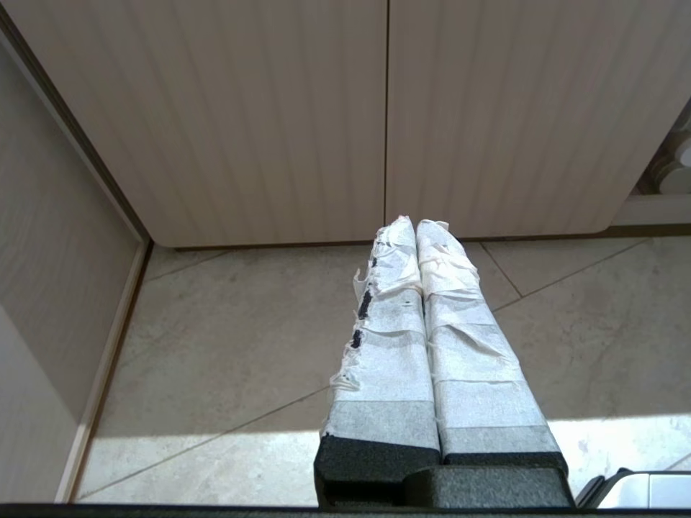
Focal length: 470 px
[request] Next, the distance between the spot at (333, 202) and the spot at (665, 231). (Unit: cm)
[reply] 68.7 centimetres.
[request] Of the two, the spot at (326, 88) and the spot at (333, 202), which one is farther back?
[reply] The spot at (333, 202).
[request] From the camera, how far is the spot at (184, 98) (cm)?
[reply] 62.8 centimetres.
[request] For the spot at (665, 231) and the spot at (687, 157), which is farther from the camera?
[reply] The spot at (665, 231).
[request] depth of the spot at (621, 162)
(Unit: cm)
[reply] 71.7 centimetres.
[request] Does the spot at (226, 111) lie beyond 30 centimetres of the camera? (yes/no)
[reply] Yes.
